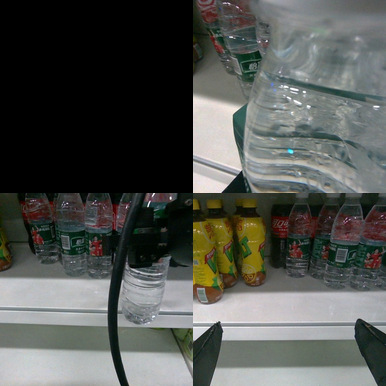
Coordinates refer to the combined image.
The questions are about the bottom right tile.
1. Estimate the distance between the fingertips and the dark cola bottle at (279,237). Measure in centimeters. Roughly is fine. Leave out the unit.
41
